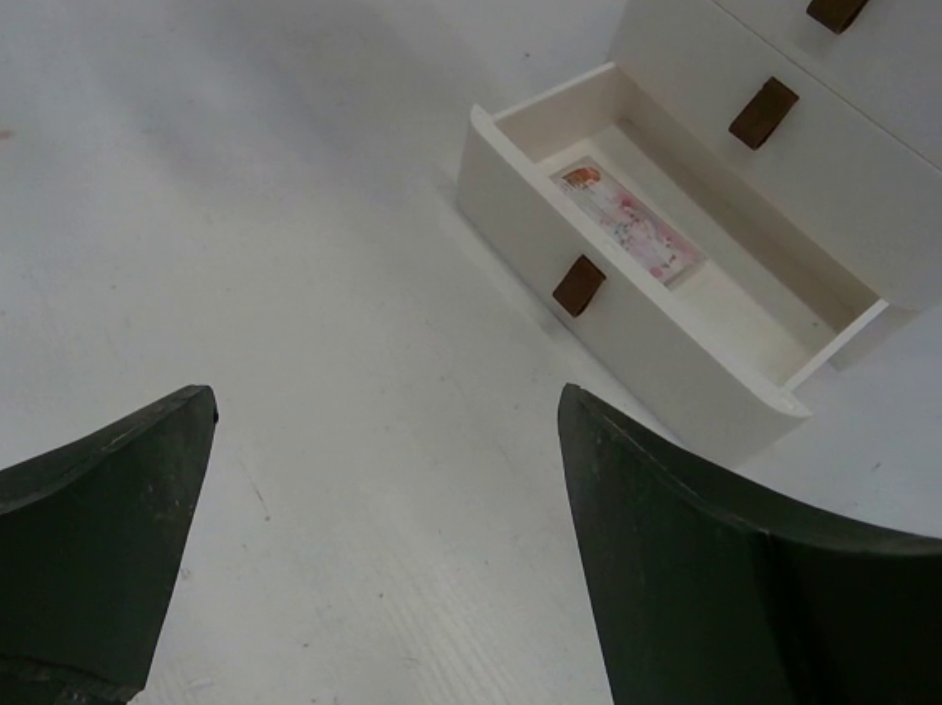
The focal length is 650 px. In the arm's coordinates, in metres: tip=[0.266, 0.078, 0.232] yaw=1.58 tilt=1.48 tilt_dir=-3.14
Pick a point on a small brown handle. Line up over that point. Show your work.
Small brown handle: pixel (764, 115)
Where the gripper would land: (351, 600)
Offset right in the picture ≈ 0.217 m
Offset up in the picture ≈ 0.242 m
Picture right, in the arm's axes = (cos(yaw), sin(yaw)) = (cos(1.58), sin(1.58)) = (-0.009, 1.000)
Picture up, in the arm's axes = (-sin(yaw), cos(yaw)) = (-1.000, -0.009)
Move = offset right · picture right + offset up · picture up = 0.217 · (-0.009, 1.000) + 0.242 · (-1.000, -0.009) = (-0.244, 0.215) m
New position = tip + move = (0.266, 0.078) + (-0.244, 0.215) = (0.022, 0.293) m
Distance to move = √((-0.244)² + 0.215²) = 0.325 m
Lined up already (within 0.02 m)? 0.325 ≥ 0.02, so no
